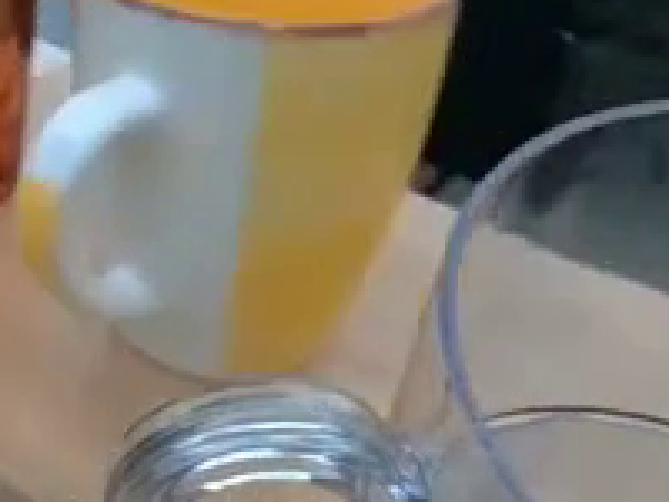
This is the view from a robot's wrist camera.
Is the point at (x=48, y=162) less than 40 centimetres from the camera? Yes.
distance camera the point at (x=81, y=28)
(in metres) 0.248 metres.
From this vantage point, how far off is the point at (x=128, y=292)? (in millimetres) 261 millimetres.
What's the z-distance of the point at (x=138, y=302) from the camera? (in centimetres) 26.4 centimetres.
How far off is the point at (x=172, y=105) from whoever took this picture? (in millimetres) 236 millimetres.
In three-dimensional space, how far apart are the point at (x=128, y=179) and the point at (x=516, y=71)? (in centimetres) 217.8 centimetres.
